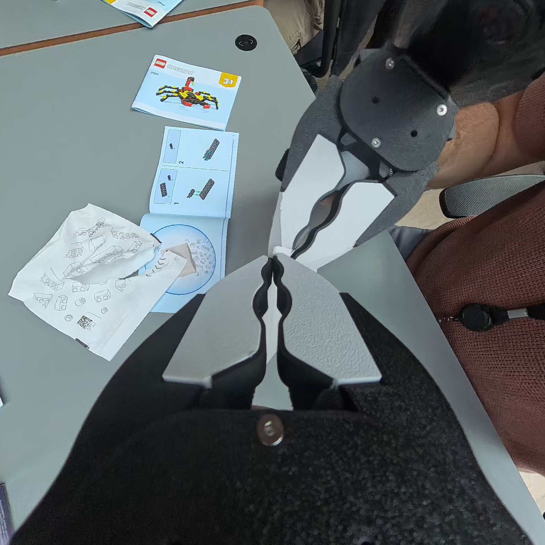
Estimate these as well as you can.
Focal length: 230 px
Taking depth into account, the spot at (513, 500) and the spot at (345, 150) are 40 cm apart.
Measured in 3D, the distance from the spot at (89, 416) to the spot at (365, 208) is 16 cm.
Seen from the camera, the spot at (365, 208) lies at a depth of 15 cm.
The distance of the spot at (40, 127) from the spot at (29, 320) is about 26 cm.
Measured from the camera, the closer of the spot at (345, 150) and the spot at (180, 29) is the spot at (345, 150).
In this image, the depth of the spot at (513, 500) is roughly 25 cm.
The distance from the camera to the spot at (29, 320) is 26 cm.
Along the camera's viewing axis, the spot at (89, 416) is 6 cm out.
